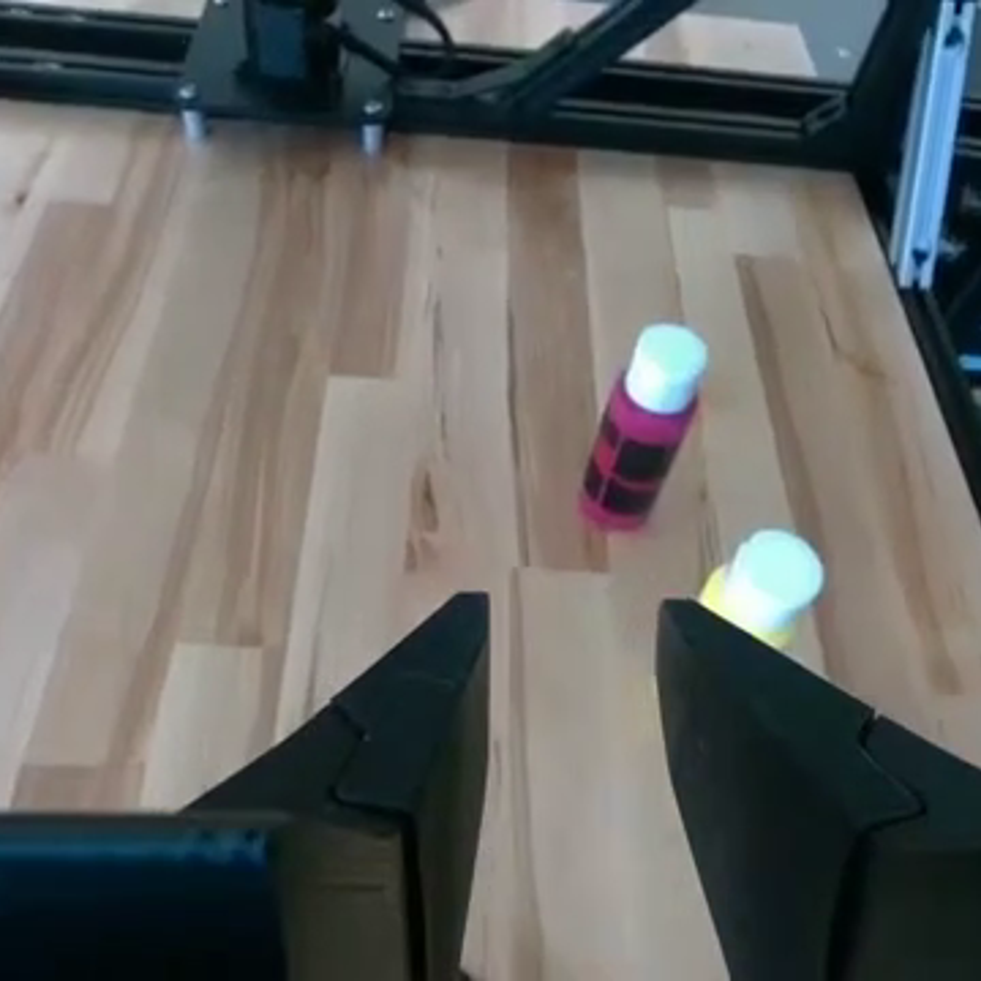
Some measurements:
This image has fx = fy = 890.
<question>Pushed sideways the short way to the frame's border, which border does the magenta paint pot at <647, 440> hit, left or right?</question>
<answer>Right.</answer>
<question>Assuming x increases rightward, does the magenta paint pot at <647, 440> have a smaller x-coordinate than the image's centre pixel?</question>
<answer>No.</answer>
